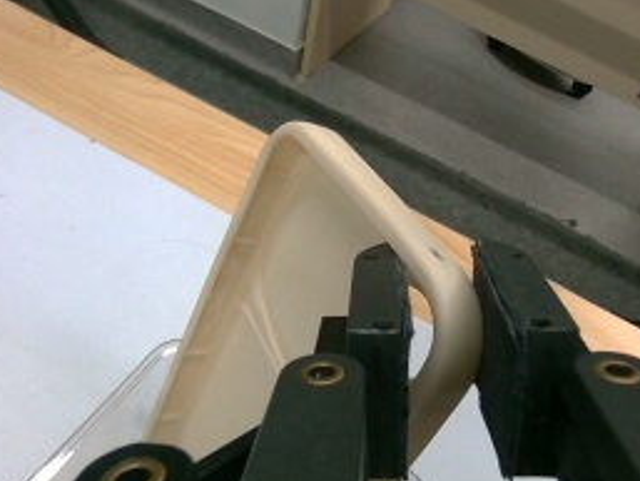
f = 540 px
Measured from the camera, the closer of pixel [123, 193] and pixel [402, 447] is pixel [402, 447].
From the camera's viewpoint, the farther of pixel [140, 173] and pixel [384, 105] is pixel [384, 105].
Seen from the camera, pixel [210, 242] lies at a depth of 0.306 metres.
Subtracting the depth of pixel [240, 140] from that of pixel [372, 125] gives 1.073 metres.
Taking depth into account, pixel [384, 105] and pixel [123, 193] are 1.310 metres apart.
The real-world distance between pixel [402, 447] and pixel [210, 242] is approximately 0.240 metres.
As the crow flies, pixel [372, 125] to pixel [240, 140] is 1.118 metres.
